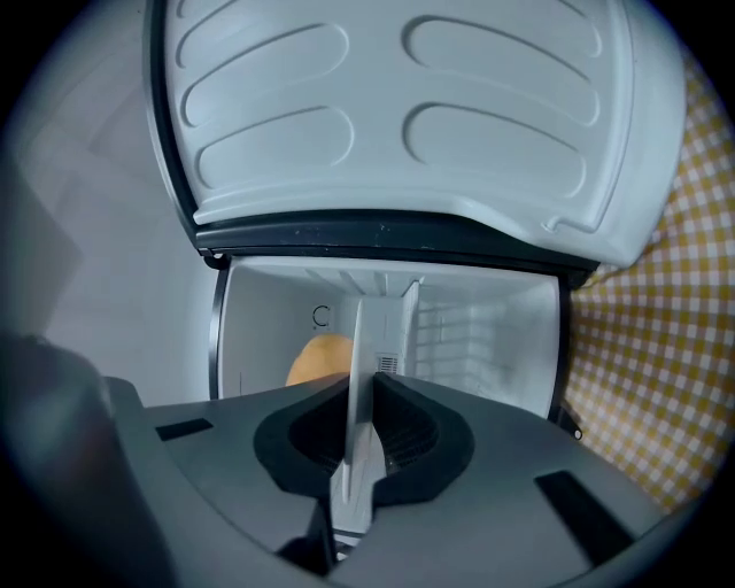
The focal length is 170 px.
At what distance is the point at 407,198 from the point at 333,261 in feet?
0.343

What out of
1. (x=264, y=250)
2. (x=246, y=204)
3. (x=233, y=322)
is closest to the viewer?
(x=246, y=204)

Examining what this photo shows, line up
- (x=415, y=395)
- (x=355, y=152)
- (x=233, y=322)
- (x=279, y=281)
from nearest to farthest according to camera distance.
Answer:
(x=415, y=395)
(x=355, y=152)
(x=233, y=322)
(x=279, y=281)

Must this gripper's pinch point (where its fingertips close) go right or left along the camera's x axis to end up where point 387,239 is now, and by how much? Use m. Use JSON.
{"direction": "right", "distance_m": 0.021}

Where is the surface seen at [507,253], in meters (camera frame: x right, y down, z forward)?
(0.119, -0.030, 0.124)

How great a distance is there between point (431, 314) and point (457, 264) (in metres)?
0.214

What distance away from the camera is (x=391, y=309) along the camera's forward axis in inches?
14.65

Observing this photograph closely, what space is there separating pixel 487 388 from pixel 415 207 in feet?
1.095

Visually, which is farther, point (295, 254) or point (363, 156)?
point (295, 254)

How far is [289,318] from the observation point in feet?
1.076

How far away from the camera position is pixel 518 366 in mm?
190

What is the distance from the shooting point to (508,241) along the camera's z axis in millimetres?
115

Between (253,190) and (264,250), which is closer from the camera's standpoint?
(253,190)

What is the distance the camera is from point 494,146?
78mm

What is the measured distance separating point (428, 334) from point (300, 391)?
32.7 centimetres

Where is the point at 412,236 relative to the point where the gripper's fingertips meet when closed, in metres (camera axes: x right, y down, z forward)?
(0.039, -0.091, 0.014)

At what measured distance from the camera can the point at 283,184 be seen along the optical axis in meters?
0.110

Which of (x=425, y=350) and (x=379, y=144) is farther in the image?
(x=425, y=350)

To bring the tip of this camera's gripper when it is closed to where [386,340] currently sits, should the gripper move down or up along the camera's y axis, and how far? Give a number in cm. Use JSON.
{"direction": "down", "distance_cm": 6.2}

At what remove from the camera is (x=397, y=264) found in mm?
175

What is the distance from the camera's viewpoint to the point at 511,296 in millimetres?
225

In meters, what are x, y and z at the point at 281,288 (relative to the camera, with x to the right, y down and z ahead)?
(-0.154, 0.001, 0.291)

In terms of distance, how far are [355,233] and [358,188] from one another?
3.2 centimetres

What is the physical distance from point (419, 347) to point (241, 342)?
1.079ft

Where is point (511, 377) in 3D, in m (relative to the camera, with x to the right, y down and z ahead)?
(0.215, 0.134, 0.199)

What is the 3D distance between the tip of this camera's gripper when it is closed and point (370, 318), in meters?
0.270

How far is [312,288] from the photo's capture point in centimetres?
35.0
